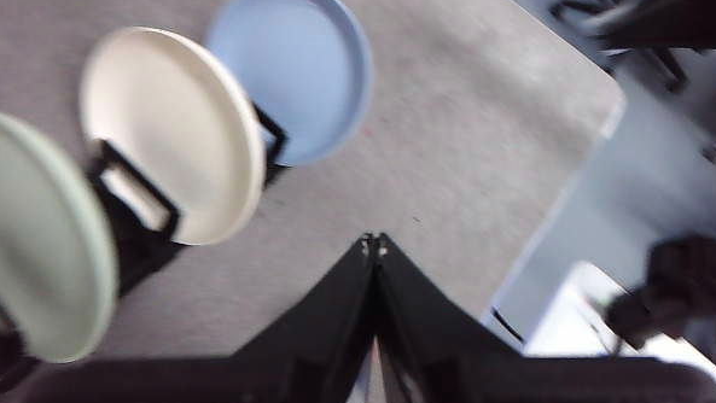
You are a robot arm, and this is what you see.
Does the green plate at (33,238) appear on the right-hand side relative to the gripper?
no
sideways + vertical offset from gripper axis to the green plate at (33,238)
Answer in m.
left 0.248 meters / down 0.135 meters
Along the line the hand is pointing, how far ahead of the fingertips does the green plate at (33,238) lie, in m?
approx. 0.237 meters
